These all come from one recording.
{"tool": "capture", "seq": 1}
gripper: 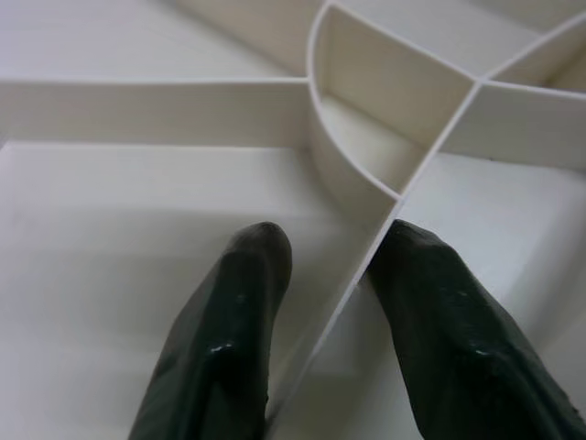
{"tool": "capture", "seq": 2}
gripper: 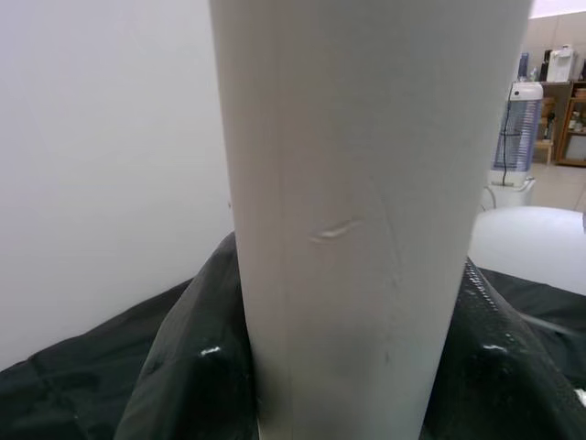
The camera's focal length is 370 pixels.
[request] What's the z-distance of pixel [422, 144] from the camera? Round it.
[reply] 5 centimeters
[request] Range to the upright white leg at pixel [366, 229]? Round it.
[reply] 5 centimeters
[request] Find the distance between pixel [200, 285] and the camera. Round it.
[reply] 7 centimeters
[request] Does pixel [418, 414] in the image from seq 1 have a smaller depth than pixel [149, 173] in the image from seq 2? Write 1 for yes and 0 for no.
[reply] 1
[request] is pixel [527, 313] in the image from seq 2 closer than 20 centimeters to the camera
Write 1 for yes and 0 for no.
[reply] 0
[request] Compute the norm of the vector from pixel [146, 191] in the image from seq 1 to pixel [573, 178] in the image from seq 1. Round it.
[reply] 13 centimeters
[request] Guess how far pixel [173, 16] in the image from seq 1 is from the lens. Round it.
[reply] 12 centimeters
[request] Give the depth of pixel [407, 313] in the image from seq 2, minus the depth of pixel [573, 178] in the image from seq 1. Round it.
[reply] -5 centimeters
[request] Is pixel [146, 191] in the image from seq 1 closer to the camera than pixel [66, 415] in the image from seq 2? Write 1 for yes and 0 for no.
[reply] 1
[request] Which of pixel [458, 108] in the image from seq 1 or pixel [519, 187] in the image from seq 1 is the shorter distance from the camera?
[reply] Pixel [458, 108] in the image from seq 1
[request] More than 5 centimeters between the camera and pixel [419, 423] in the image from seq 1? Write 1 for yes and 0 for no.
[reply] 1
